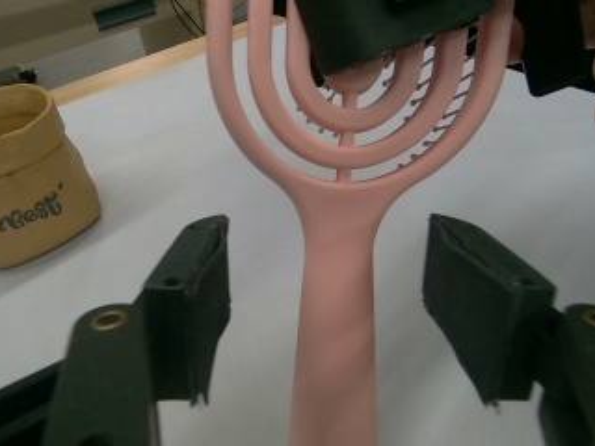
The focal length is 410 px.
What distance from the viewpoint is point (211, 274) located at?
0.267ft

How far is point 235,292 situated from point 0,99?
179mm

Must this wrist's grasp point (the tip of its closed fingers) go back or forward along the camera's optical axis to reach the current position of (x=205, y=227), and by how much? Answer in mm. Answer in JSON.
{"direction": "back", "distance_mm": 20}

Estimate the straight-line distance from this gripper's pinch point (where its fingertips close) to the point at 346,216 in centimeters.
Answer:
1.2

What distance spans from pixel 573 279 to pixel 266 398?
16.8 centimetres

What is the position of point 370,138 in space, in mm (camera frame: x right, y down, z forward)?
(56, -65, 311)

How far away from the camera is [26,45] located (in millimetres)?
1212

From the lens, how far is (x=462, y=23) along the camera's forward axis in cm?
9.2

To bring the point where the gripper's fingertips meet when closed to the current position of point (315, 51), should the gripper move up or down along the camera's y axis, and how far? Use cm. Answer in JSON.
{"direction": "up", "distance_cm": 4.8}

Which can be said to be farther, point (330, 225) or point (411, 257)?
point (411, 257)

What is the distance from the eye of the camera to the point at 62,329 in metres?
0.202

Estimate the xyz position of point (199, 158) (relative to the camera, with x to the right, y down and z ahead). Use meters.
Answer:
(-0.074, -0.049, 0.304)

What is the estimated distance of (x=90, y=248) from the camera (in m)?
0.242

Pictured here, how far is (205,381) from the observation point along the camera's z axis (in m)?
0.080

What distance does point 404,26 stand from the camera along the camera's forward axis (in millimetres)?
89

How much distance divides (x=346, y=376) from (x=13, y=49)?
4.937 feet

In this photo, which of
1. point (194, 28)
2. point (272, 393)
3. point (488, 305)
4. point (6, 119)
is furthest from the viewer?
point (194, 28)

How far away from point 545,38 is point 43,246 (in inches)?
10.21

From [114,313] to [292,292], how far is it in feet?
0.491

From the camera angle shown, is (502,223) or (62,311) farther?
(502,223)

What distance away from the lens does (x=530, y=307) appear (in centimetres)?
7.1

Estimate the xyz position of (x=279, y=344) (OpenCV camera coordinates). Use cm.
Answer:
(-0.9, 5.8, 19.3)

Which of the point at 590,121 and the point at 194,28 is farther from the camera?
the point at 194,28

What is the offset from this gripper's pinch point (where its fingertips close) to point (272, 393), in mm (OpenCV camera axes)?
(-17, 67, 63)

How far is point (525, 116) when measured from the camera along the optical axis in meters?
0.327

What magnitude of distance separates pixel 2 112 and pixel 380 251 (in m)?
0.238

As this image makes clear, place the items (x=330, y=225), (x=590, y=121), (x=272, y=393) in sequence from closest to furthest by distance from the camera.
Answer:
(x=330, y=225) → (x=272, y=393) → (x=590, y=121)
